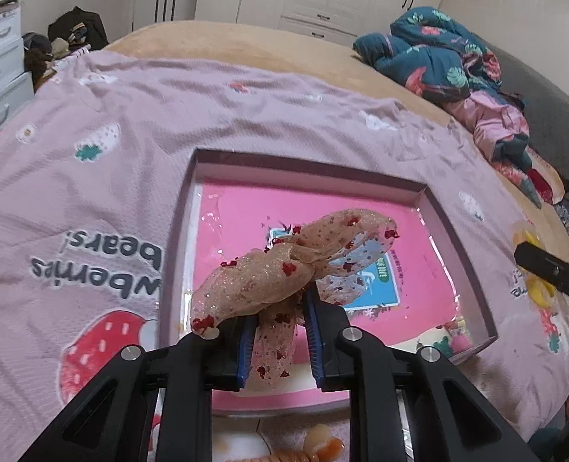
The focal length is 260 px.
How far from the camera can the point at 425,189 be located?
32.0cm

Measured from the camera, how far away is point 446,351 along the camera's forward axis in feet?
0.67

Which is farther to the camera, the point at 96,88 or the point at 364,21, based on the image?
the point at 364,21

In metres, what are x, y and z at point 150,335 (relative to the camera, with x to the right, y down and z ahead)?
(-0.096, 0.077, 0.158)

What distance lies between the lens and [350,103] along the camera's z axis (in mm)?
485

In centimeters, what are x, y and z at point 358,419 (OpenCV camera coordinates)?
(1.7, 4.4, 4.7)

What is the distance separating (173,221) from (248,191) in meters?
0.11

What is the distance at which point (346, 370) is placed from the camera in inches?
2.42

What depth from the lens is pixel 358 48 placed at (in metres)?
1.06

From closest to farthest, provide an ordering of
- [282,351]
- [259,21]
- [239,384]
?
1. [239,384]
2. [282,351]
3. [259,21]

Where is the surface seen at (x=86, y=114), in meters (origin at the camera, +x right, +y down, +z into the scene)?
(-0.297, -0.174, 0.273)

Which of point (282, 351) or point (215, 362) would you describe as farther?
point (282, 351)

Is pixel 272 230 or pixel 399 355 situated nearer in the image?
pixel 399 355

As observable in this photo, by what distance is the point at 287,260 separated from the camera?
90mm

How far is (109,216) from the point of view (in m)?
0.19

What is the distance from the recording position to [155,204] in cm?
21.9

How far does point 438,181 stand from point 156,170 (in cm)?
42.7

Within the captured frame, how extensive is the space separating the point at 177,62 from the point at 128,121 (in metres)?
0.27

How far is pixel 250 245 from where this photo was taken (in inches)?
8.97

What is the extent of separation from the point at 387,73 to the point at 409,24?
0.36 metres

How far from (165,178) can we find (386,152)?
337mm

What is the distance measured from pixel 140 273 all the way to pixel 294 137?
26.1 cm

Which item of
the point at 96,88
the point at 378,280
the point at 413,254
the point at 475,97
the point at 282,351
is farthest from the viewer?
the point at 475,97
